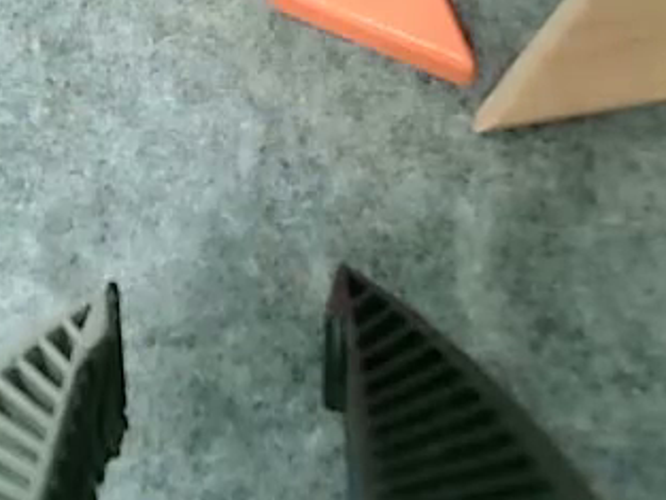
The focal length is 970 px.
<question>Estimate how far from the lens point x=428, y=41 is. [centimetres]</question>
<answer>14.1cm.</answer>
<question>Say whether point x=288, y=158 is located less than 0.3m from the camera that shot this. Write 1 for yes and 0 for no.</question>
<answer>1</answer>
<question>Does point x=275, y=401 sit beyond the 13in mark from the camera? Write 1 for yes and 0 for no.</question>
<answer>0</answer>
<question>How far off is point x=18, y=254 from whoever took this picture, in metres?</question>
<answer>The camera is 0.143m from point x=18, y=254.</answer>
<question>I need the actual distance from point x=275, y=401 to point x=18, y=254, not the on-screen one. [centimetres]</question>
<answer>Best guess: 4.4cm.</answer>
